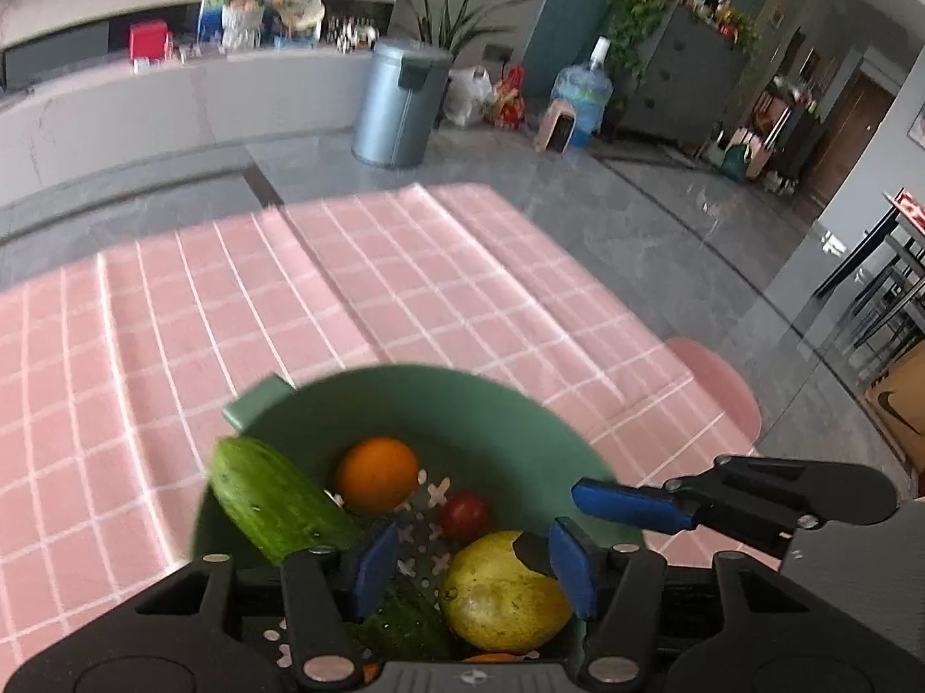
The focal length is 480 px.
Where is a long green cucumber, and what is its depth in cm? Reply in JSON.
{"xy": [276, 505], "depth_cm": 16.4}
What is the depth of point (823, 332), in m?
1.738
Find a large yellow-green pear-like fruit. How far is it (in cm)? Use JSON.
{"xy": [504, 601], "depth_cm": 19.9}
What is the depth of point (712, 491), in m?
0.173
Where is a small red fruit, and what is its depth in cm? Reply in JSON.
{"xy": [464, 513], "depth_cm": 26.0}
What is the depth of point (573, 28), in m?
1.826
